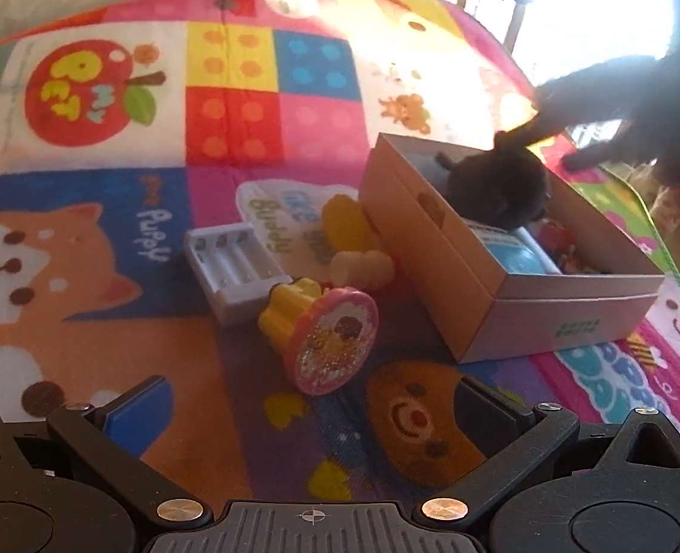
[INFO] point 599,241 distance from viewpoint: 372 mm
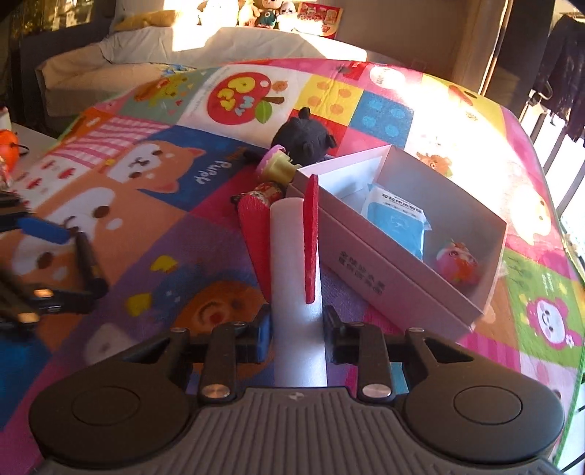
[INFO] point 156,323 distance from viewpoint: 182 mm
